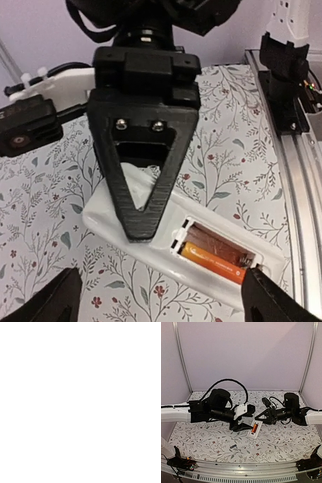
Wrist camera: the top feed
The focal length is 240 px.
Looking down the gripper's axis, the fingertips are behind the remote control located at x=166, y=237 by 3.8cm.
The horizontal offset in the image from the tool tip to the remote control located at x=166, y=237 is 0.3cm right.
